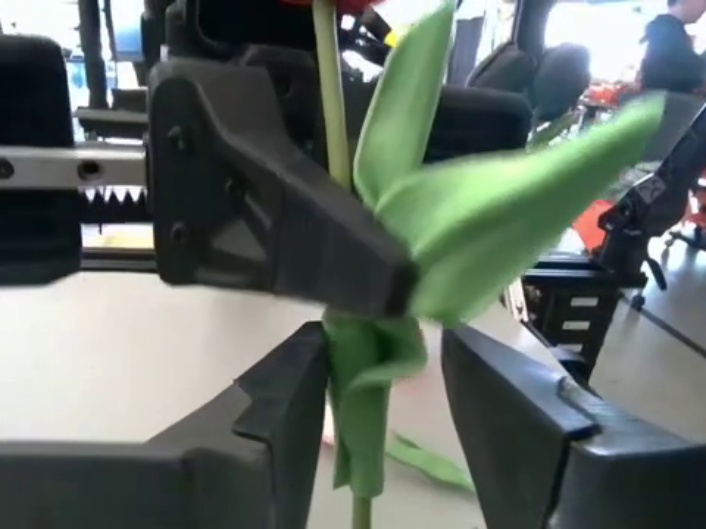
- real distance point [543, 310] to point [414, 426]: 418 mm
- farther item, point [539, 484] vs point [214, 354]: point [214, 354]
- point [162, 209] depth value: 120 mm
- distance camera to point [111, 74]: 1127 mm
